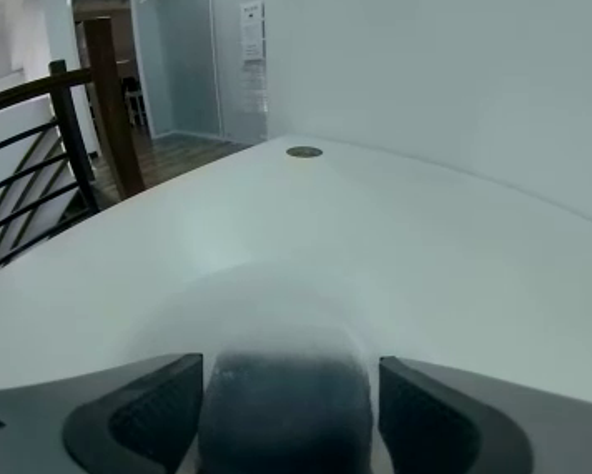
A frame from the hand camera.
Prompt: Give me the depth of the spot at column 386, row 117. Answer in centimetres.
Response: around 40.5cm

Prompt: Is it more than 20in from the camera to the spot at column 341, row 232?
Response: no

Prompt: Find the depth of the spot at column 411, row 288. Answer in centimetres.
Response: around 17.6cm

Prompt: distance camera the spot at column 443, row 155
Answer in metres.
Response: around 0.380m

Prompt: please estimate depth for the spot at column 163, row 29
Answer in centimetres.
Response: around 308.3cm

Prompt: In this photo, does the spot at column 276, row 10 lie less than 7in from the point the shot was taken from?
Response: no

